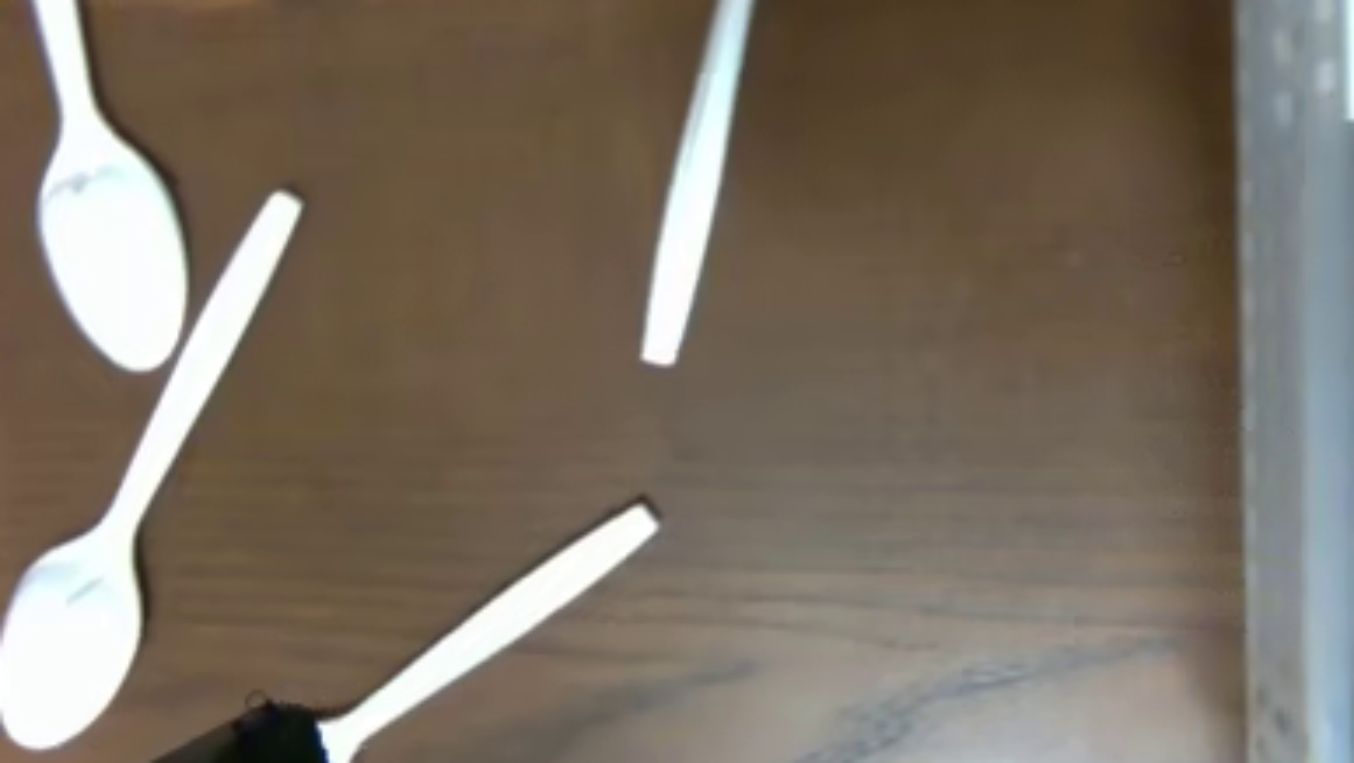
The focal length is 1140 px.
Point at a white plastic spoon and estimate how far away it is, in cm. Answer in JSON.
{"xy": [64, 652], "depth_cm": 30.7}
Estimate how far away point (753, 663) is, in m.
0.298
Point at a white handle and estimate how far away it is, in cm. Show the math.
Position in the image: (222, 320)
Edges: (120, 527), (287, 192)
Size in the image = √((287 - 120)² + (527 - 192)²) = 374 px
Physical size ≈ 10.3 cm
Distance from the camera = focal length · physical size / size in the image = 1140 · 10.3 / 374 = 31.4 cm
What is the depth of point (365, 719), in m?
0.304
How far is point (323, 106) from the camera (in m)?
0.302
